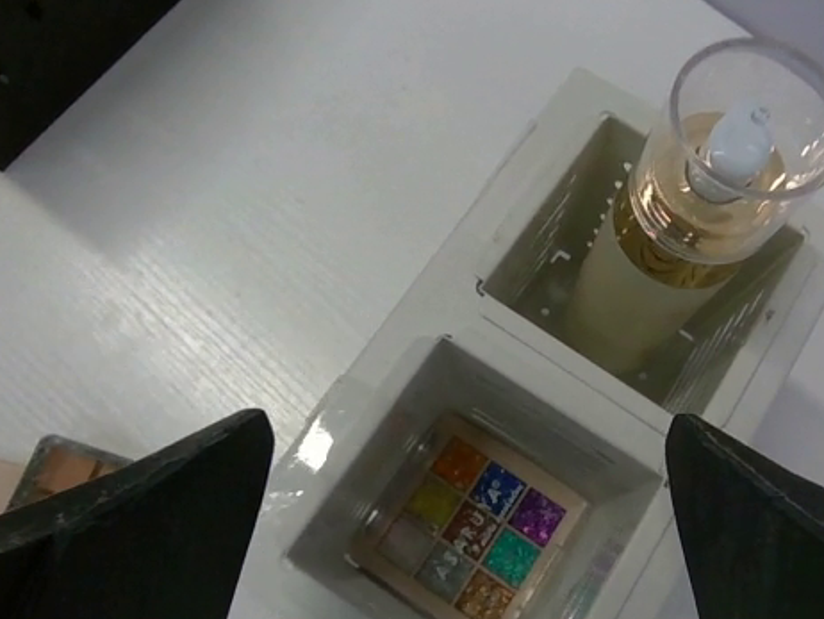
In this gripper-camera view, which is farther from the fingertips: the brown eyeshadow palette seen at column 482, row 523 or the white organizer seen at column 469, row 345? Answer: The brown eyeshadow palette.
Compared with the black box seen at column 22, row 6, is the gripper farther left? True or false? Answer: False.
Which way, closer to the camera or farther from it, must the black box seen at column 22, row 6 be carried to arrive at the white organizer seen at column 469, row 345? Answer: Closer.
